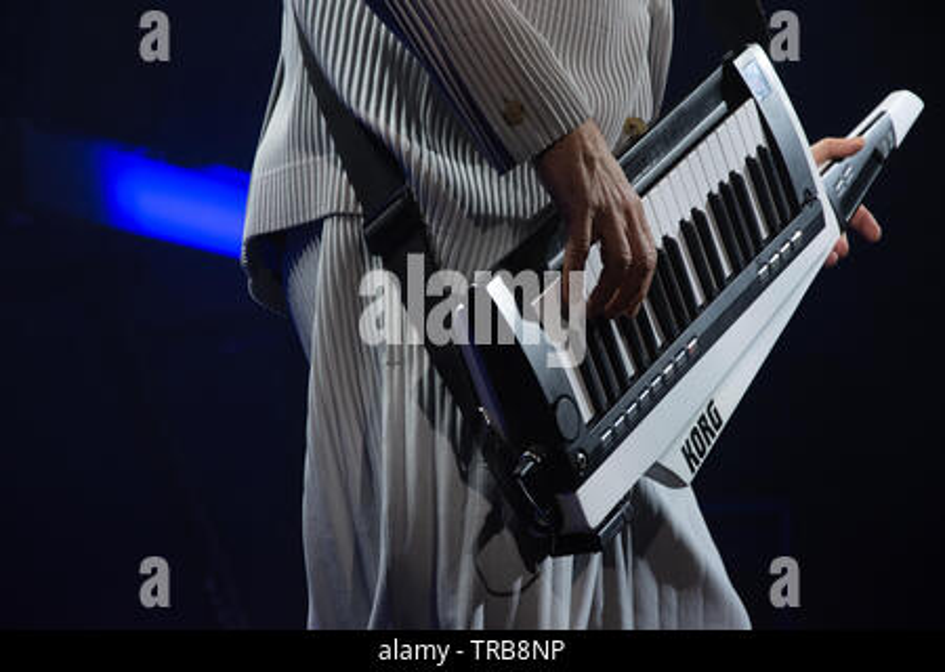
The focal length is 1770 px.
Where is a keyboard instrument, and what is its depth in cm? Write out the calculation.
Location: (689, 307)
Edge pixels: (513, 505), (895, 93)
Size in pixels = sqrt((895 - 513)**2 + (505 - 93)**2) = 562 px
Physical size ~ 52.8 cm
Distance = focal length * physical size / size in pixels = 1770 * 52.8 / 562 = 166.3 cm
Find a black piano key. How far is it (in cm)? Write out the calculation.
Location: (683, 276)
Edge pixels: (668, 236), (694, 318)
Size in pixels = sqrt((694 - 668)**2 + (318 - 236)**2) = 86 px
Physical size ~ 8.0 cm
Distance = focal length * physical size / size in pixels = 1770 * 8.0 / 86 = 164.7 cm
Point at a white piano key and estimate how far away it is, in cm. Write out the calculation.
Location: (744, 169)
Edge pixels: (736, 114), (761, 238)
Size in pixels = sqrt((761 - 736)**2 + (238 - 114)**2) = 126 px
Physical size ~ 12.4 cm
Distance = focal length * physical size / size in pixels = 1770 * 12.4 / 126 = 174.2 cm
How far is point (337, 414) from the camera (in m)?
1.642
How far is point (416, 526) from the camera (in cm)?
159.6
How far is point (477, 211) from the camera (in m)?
1.629
